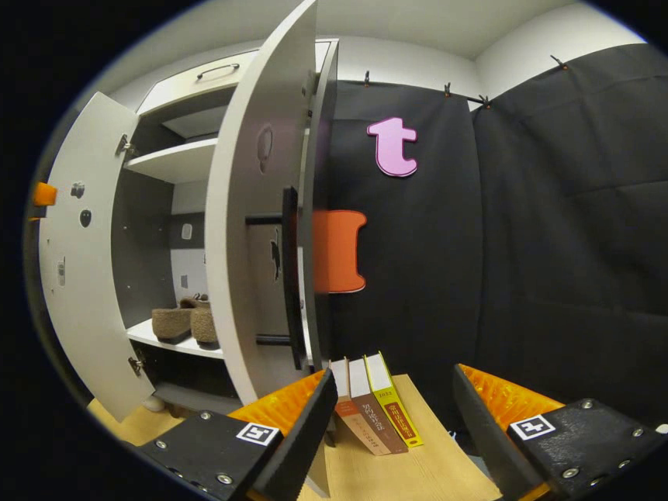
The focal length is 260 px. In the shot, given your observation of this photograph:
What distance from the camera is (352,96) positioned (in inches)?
34.80

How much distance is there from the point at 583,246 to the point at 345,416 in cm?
81.6

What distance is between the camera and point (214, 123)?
61.6 centimetres

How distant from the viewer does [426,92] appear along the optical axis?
895 mm

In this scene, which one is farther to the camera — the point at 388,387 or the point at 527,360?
the point at 527,360

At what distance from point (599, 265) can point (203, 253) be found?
1.182 metres

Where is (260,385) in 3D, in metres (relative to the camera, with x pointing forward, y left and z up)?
(0.155, 0.062, -0.112)

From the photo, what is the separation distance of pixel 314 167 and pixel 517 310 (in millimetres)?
833

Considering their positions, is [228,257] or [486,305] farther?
[486,305]

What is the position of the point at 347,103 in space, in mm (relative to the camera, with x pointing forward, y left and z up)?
(878, -20, 707)

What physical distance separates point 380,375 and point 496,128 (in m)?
1.175

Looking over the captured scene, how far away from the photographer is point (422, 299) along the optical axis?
85.2cm

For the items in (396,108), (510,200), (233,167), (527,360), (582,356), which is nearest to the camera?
(233,167)

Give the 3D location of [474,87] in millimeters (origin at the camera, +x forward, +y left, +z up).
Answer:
(1017, -779, 1176)

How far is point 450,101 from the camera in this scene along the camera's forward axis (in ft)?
2.956

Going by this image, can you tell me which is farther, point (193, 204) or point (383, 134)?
point (383, 134)

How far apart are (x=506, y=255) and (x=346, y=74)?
1252mm

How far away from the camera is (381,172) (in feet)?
2.848

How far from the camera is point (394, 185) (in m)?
0.868

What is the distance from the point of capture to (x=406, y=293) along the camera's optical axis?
856 millimetres

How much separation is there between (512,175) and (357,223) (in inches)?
25.88

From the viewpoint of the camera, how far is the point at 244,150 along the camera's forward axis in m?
0.152

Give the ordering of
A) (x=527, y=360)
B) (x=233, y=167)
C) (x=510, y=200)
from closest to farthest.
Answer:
1. (x=233, y=167)
2. (x=527, y=360)
3. (x=510, y=200)
